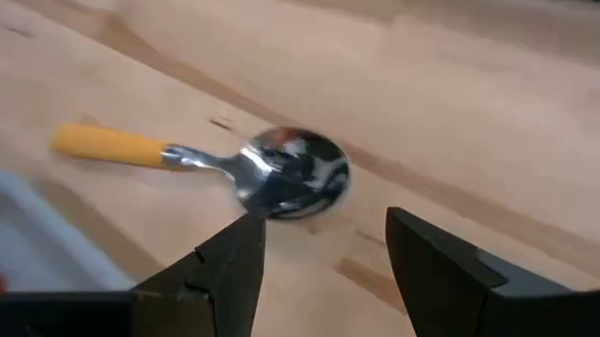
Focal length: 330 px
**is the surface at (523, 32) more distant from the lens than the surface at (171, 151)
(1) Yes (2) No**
(2)

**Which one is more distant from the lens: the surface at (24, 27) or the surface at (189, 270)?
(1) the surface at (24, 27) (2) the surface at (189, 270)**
(1)

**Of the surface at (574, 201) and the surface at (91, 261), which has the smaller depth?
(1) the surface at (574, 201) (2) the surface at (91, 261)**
(1)

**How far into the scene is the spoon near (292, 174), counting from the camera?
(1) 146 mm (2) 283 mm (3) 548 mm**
(1)

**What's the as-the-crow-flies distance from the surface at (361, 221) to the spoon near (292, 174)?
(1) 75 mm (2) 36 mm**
(2)

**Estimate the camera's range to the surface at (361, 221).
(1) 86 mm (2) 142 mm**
(2)

